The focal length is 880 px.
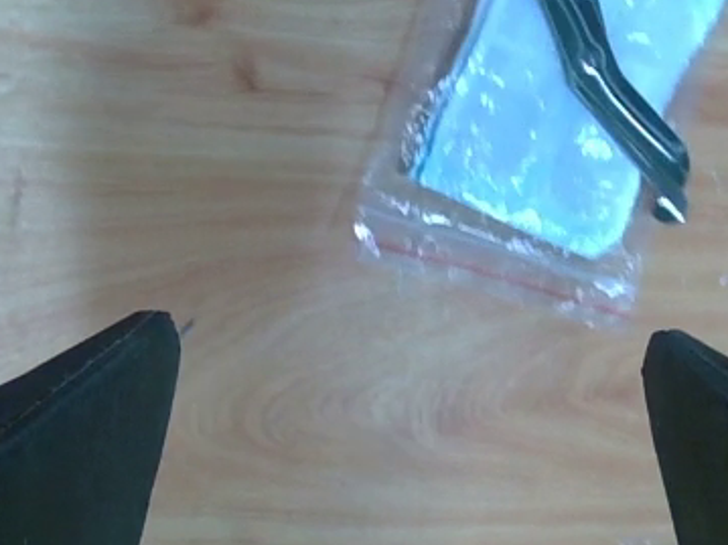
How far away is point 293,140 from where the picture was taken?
233mm

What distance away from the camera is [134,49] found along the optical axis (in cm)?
21.9

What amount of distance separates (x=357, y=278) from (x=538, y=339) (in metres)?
0.060

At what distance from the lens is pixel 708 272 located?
27.1 centimetres

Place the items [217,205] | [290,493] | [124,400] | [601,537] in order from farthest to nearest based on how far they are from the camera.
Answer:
[601,537] → [290,493] → [217,205] → [124,400]

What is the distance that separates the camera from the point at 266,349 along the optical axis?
0.804 ft

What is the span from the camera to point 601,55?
0.780ft

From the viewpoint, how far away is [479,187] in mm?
242

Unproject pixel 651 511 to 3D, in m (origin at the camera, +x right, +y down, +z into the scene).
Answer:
(0.096, 0.079, 0.288)

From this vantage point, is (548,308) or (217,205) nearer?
(217,205)

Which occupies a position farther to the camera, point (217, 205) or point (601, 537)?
point (601, 537)

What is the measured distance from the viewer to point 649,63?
0.246 m

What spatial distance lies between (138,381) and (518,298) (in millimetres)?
146

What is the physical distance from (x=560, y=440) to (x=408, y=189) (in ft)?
0.313

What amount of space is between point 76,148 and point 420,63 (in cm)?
9.2

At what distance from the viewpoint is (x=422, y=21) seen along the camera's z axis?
0.764ft

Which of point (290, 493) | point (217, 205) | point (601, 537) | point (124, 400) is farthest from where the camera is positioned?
point (601, 537)

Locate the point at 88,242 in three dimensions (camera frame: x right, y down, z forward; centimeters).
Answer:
(-7.0, -0.8, 22.8)

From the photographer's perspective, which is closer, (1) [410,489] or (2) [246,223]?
(2) [246,223]

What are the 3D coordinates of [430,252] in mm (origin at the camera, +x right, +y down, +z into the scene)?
(19, -6, 248)

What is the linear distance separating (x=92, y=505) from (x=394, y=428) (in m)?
0.149

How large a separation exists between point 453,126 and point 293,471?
10.8 centimetres

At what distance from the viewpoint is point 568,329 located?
26.4 centimetres
